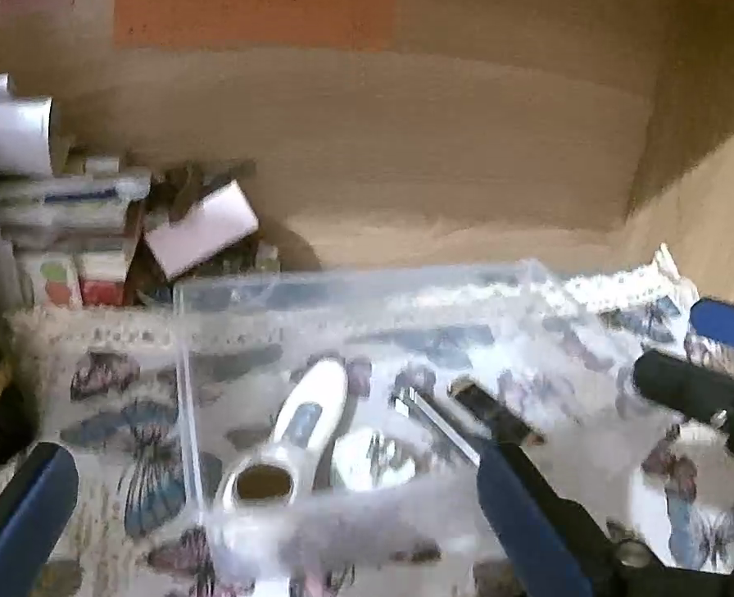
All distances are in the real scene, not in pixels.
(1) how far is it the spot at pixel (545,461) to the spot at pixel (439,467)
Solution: About 0.074 metres
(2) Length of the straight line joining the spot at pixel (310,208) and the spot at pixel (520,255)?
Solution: About 0.240 metres
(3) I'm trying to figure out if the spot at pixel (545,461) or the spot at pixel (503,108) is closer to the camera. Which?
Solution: The spot at pixel (545,461)
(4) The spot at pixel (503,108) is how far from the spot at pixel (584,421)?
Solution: About 0.275 metres
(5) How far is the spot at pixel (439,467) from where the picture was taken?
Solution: About 0.288 metres
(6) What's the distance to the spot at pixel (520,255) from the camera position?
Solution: About 0.526 metres
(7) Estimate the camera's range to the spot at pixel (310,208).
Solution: About 0.422 metres
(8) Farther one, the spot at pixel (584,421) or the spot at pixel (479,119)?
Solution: The spot at pixel (479,119)
